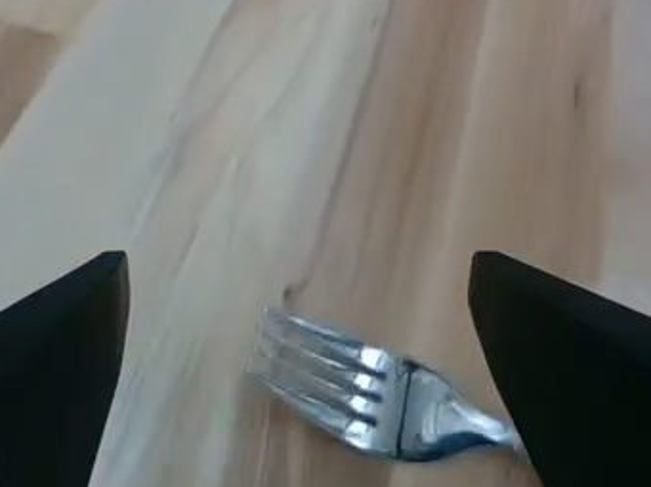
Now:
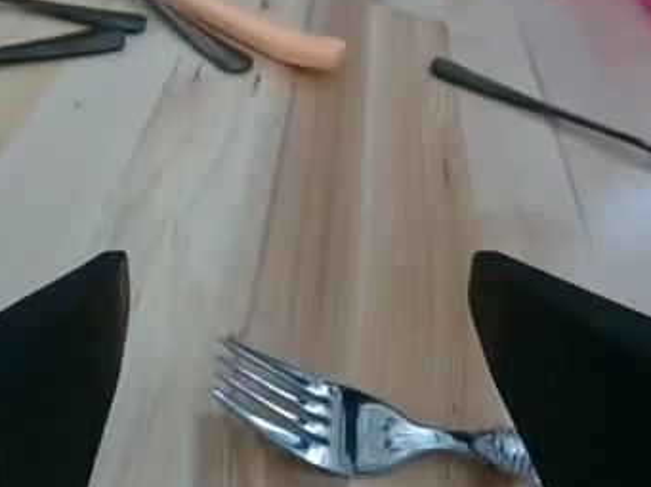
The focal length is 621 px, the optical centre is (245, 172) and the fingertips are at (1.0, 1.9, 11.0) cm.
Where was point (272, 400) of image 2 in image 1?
[316, 375]
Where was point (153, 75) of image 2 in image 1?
out of view
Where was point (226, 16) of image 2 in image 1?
out of view
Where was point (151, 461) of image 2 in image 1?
[189, 417]
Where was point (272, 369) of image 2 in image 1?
[320, 340]
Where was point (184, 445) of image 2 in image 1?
[223, 407]
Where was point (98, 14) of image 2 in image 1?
out of view
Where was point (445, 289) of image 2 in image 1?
[549, 243]
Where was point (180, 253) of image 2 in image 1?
[242, 187]
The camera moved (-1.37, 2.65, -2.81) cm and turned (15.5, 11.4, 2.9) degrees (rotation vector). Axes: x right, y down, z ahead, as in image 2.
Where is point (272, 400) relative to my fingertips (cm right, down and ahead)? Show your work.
Match in image 1: (316, 375)
Lens distortion: small
Without the rotation = (316, 375) rotated by (-15.5, -11.4, -2.9) degrees = (209, 582)
Parallax in y = 582 - 400 = 182 px
Pixels from centre = 582 - 172 = 410 px
Depth = (focal length * move down - pixels from centre * move ahead) / parallax = (621 * 2.65 - 410 * (-2.81)) / 182 = (1645.65 - (-1152.1)) / 182 = 2797.75 / 182 = 15.4 cm
Right of the camera = (x - centre x) * depth / focal length = (272 - 245) * 15.4 / 621 = 0.7 cm
Down from the camera = (y - centre y) * depth / focal length = (400 - 172) * 15.4 / 621 = 5.7 cm
From the fingertips = (right, down, depth) - fingertips = (0.7, 5.7, 15.4) - (1.0, 1.9, 11.0) = (-0.3, 3.8, 4.4) cm
Is that point where the fingertips would close? no
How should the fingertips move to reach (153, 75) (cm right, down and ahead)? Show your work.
Match in image 1: out of view, so can't triangulate
Estimated depth: about 26.7 cm
Right of the camera = (x - centre x) * depth / focal length = (153 - 245) * 26.7 / 621 = -4.0 cm
Down from the camera = (y - centre y) * depth / focal length = (75 - 172) * 26.7 / 621 = -4.2 cm
From the fingertips = (right, down, depth) - fingertips = (-4.0, -4.2, 26.7) - (1.0, 1.9, 11.0) = (-5.0, -6.1, 15.7) cm
Is that point where the fingertips would close? no
